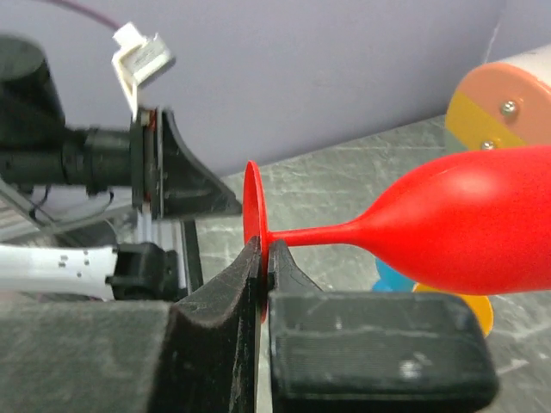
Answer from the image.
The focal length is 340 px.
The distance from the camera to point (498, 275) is 14.3cm.
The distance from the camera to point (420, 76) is 72.5cm.
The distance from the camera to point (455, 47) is 69.2cm.
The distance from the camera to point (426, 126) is 76.6cm.
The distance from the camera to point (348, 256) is 59.7cm.
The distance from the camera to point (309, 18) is 56.9cm.
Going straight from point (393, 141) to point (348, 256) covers 30.7cm.
